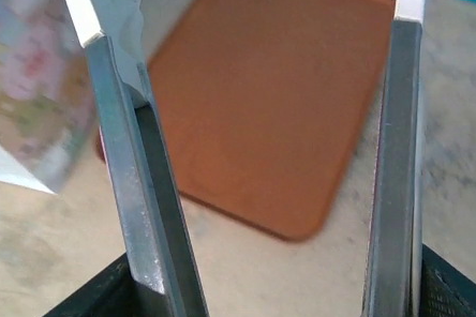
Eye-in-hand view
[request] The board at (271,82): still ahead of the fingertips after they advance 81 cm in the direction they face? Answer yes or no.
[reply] No.
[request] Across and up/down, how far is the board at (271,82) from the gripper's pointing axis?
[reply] 0.7 cm to the left / 12.4 cm down.
